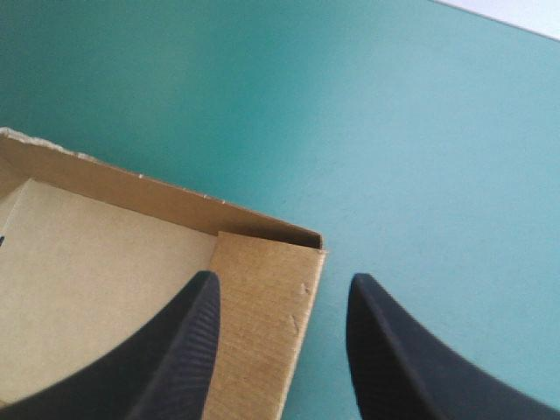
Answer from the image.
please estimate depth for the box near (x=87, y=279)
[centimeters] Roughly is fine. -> I'd say 36 cm.
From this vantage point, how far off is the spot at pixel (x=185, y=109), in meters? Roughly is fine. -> It's roughly 0.41 m from the lens.
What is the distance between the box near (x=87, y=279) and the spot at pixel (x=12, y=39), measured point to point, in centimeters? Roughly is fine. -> Around 26 cm, point to point.
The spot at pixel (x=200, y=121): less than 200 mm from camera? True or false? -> False
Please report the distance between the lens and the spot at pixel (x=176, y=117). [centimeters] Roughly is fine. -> Approximately 40 cm.
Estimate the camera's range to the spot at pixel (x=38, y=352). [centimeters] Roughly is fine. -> The spot at pixel (x=38, y=352) sits about 35 cm away.
